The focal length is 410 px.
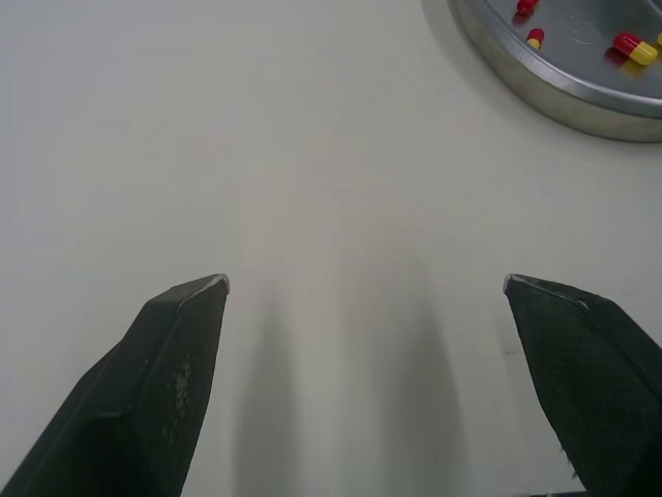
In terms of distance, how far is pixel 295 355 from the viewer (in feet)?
0.407

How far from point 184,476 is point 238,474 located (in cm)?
4.4

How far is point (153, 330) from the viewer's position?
6.7 cm

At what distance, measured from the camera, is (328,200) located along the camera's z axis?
0.147 metres

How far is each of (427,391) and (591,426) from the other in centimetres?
5.4

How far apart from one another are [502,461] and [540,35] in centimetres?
17.8

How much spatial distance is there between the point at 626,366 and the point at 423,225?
8.5 cm

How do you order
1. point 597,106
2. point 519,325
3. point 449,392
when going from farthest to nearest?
point 597,106, point 449,392, point 519,325

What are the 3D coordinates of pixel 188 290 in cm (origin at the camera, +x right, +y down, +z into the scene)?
(-3.0, 0.8, 8.3)

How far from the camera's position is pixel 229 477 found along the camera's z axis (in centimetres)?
11.0

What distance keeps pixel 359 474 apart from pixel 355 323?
0.042 m

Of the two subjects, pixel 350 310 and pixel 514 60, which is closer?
pixel 350 310

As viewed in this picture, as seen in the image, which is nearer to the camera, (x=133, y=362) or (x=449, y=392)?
(x=133, y=362)

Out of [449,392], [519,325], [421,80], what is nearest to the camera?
[519,325]

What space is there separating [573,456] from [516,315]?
1.27 inches

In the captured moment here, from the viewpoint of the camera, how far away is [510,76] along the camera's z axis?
6.58 inches

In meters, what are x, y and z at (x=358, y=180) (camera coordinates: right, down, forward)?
(0.008, -0.025, 0.151)

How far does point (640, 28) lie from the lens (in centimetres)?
18.6

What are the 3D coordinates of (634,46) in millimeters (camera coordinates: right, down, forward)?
(131, -89, 177)

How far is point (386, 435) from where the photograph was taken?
115 millimetres

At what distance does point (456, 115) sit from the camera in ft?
0.533

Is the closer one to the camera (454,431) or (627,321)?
(627,321)

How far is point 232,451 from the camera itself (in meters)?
0.113
